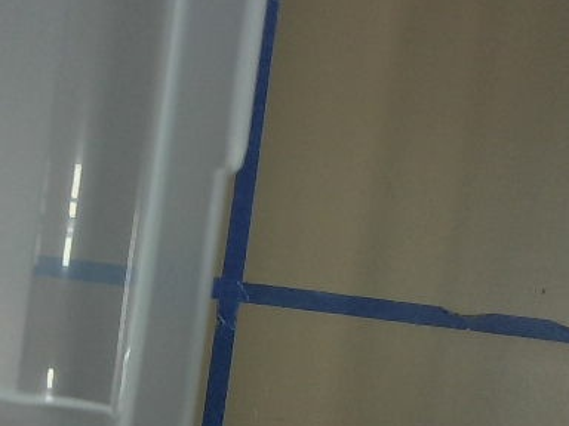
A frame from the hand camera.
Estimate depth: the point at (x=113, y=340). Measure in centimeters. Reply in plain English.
It's roughly 32.5 cm from the lens.
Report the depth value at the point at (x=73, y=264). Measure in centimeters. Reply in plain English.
Its depth is about 32.0 cm.
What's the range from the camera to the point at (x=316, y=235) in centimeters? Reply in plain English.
Around 32.6 cm.
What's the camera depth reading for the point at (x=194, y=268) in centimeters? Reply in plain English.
I'd estimate 32.4 cm.
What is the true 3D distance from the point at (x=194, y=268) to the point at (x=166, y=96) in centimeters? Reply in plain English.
Roughly 8.2 cm.
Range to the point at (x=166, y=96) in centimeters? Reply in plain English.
It's roughly 31.6 cm from the lens.
